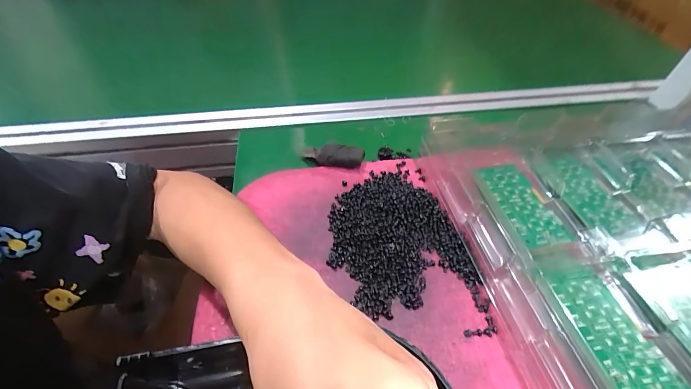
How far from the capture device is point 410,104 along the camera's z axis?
0.457 metres

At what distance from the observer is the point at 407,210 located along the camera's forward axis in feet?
0.990

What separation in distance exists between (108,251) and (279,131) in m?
0.223

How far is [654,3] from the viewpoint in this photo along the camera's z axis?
34.86 inches

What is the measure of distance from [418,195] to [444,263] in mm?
68

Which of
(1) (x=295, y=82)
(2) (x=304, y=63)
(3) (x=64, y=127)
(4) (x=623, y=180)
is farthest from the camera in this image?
(1) (x=295, y=82)

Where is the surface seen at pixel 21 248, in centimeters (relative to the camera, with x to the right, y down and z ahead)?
(-22.4, 3.7, 22.3)

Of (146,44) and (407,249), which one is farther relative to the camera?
(146,44)

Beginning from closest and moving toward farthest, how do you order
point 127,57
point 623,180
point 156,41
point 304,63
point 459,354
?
point 459,354 → point 623,180 → point 304,63 → point 156,41 → point 127,57

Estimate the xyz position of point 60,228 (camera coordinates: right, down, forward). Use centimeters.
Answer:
(-20.2, 2.4, 23.0)

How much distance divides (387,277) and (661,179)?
0.957 ft

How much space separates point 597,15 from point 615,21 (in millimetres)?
49

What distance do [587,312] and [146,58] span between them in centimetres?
145.6

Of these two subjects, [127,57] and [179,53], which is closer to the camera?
[179,53]

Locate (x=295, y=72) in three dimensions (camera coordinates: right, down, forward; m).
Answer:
(-0.138, -0.336, 0.909)

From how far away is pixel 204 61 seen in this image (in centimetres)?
111.5

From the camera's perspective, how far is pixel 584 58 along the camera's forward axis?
108.4 cm

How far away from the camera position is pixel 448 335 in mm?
243

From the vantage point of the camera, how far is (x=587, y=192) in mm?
310

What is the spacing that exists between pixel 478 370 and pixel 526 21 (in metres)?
1.144

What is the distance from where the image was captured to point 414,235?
292 mm

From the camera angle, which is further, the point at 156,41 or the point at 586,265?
the point at 156,41

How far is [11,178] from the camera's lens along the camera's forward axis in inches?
8.44
